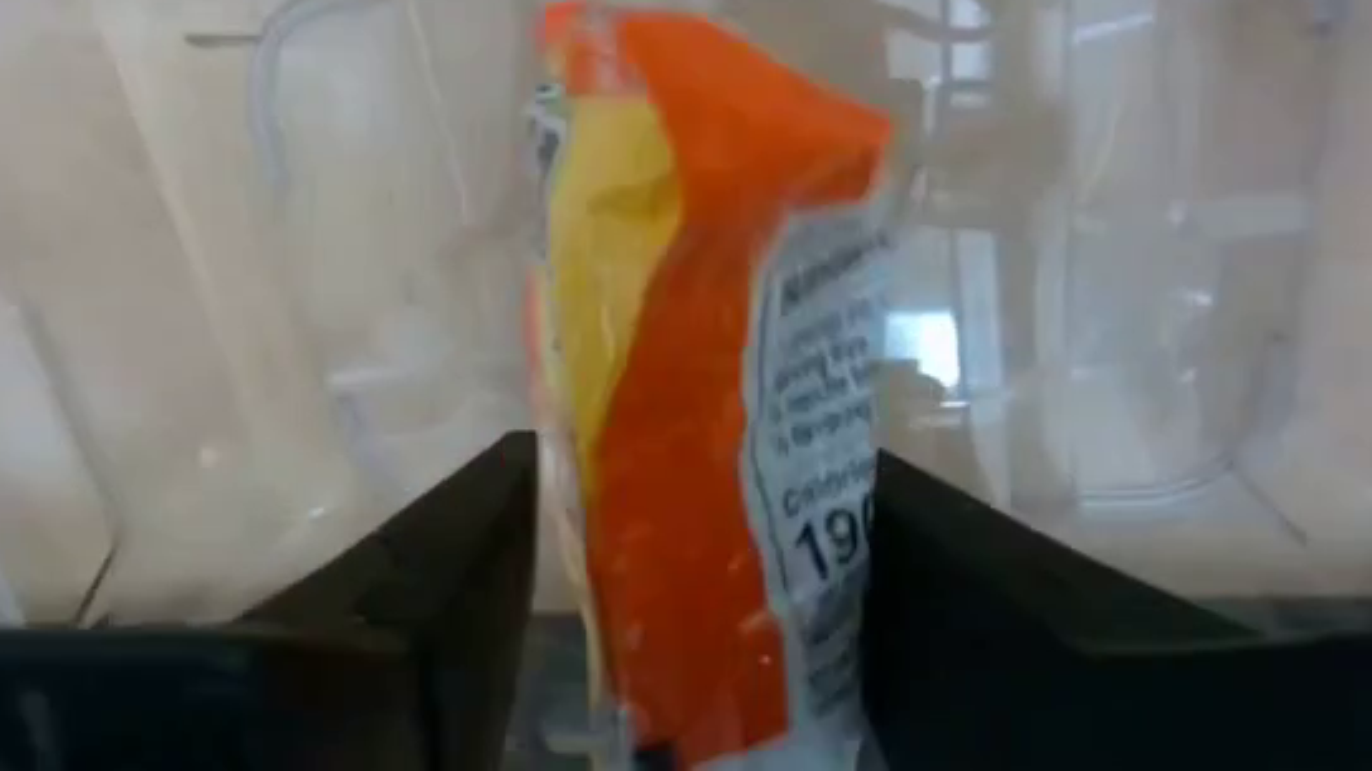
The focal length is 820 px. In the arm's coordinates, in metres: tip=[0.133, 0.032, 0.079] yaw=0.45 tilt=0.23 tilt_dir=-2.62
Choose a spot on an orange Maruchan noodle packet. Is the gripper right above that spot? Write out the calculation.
Orange Maruchan noodle packet: at (701, 491)
Spot straight below the gripper: (670, 458)
Error right in the picture ≈ 0.006 m
Error up in the picture ≈ 0.017 m (as if seen from straight overhead; perspective puts the point's pixel below the landing spot)
Picture right, in the arm's axes = (cos(yaw), sin(yaw)) = (cos(0.45), sin(0.45)) = (0.900, 0.435)
Picture up, in the arm's axes = (-sin(yaw), cos(yaw)) = (-0.435, 0.900)
Move = error right × picture right + error up × picture up = 0.006 × (0.900, 0.435) + 0.017 × (-0.435, 0.900) = (-0.002, 0.018) m
Goal = tip + move = (0.133, 0.032) + (-0.002, 0.018) = (0.131, 0.050) m
Distance to move = √((-0.002)² + 0.018²) = 0.018 m
Lined up (within 0.02 m)? 0.018 < 0.02, so yes
